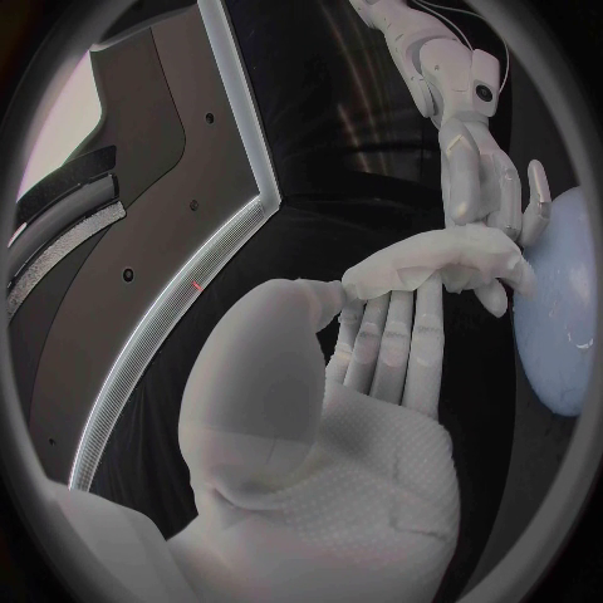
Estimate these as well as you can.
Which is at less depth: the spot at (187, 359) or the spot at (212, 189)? The spot at (187, 359).
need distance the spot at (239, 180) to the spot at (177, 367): Around 128.1 cm.
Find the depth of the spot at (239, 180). Around 127.7 cm.
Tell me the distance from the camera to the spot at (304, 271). Around 104.1 cm.
